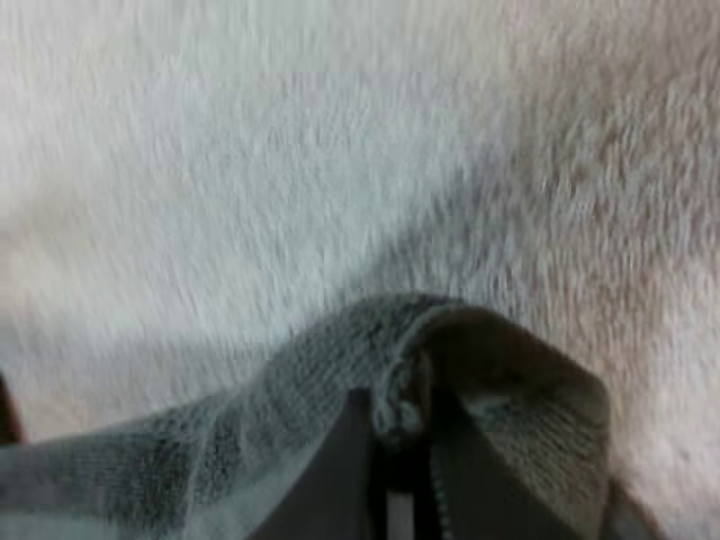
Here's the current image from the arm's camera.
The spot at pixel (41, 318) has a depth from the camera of 15.7 inches.
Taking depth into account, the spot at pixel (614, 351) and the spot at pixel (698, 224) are 1.8 inches apart.
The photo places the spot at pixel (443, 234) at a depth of 9.4 inches.
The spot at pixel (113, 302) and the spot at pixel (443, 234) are 7.9 inches apart.
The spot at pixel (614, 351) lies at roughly 8.4 inches from the camera.
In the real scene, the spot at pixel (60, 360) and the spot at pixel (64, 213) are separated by 3.5 inches, point to point.
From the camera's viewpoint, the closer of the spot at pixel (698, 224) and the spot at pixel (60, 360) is the spot at pixel (698, 224).
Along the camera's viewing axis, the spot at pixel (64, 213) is 14.4 inches out.
